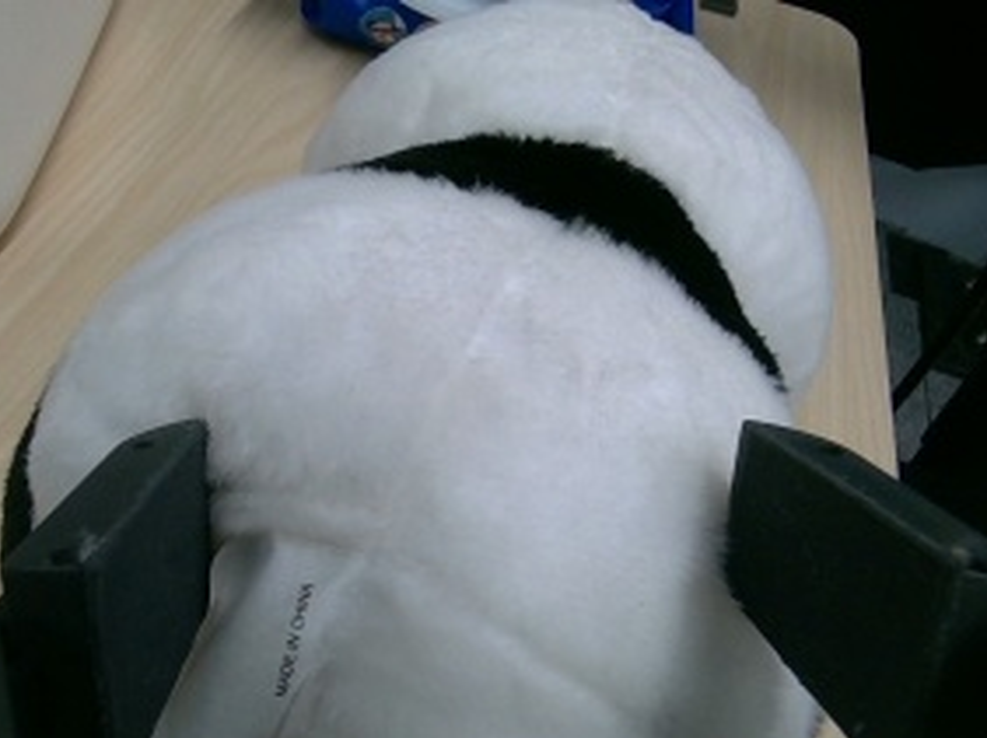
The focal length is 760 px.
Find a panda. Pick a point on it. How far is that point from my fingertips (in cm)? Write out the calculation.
Where the fingertips would meet: pixel (470, 471), depth ≈ 11.4 cm
Panda: pixel (453, 351), depth ≈ 10.6 cm
Ahead = object depth − fingertip depth = 10.6 − 11.4 = -0.8 cm
Right of the fingertips ≈ -0.3 cm
Down from the fingertips ≈ -1.7 cm
Total distance = √(ahead² + right² + down²) = √((-0.8)² + (-0.3)² + (-1.7)²) = 1.9 cm
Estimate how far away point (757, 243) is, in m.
0.15
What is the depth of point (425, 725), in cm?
8.5
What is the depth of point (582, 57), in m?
0.16
